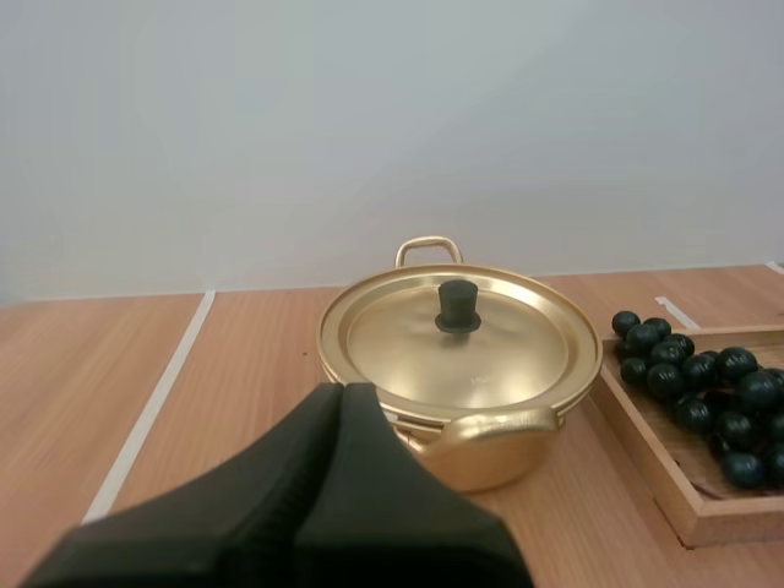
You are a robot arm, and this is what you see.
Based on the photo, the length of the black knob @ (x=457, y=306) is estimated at 0.03 meters.
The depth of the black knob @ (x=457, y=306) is 0.28 meters.
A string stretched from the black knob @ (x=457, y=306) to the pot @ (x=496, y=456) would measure 0.08 meters.
